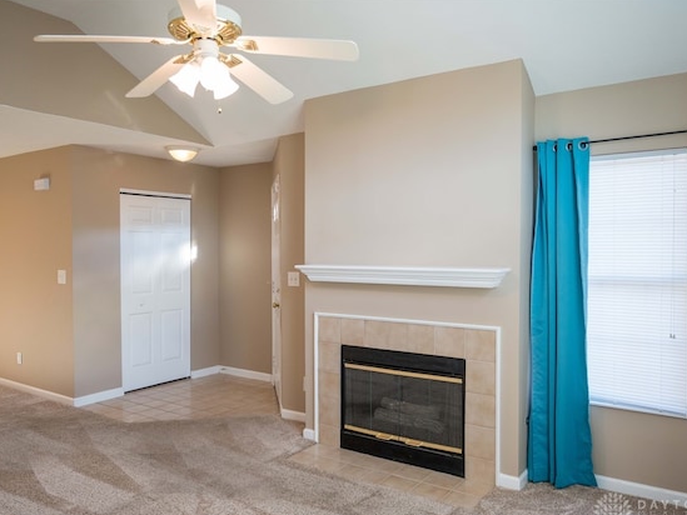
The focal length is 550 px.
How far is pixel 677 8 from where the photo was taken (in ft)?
8.86

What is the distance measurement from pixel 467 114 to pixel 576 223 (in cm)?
91

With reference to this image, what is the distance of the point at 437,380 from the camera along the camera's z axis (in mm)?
3442

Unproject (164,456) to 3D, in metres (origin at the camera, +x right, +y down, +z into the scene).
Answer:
(-1.20, 1.33, 3.64)

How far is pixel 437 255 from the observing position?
3.41m

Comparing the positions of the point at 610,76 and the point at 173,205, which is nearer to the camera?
the point at 610,76

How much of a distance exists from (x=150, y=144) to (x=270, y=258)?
168 centimetres

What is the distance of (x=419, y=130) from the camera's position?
3475 millimetres

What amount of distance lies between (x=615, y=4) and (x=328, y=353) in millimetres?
2664

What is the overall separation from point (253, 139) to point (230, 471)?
264cm

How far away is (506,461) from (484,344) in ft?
2.27

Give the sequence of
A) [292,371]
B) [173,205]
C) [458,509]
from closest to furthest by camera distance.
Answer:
1. [458,509]
2. [292,371]
3. [173,205]

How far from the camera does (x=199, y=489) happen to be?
316cm

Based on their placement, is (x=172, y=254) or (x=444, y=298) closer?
(x=444, y=298)

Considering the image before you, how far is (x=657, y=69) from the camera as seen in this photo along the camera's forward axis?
3.06 m

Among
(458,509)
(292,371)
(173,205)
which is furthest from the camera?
(173,205)

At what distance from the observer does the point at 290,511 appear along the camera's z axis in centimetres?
289

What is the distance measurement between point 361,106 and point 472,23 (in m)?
0.96

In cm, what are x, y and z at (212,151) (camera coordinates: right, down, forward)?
(-124, -100, 518)

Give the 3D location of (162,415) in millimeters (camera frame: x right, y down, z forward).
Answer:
(-1527, 1332, 4586)

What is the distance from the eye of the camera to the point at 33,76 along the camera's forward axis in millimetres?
3572

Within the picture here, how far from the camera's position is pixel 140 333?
5423 mm

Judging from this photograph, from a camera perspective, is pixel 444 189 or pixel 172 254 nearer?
pixel 444 189
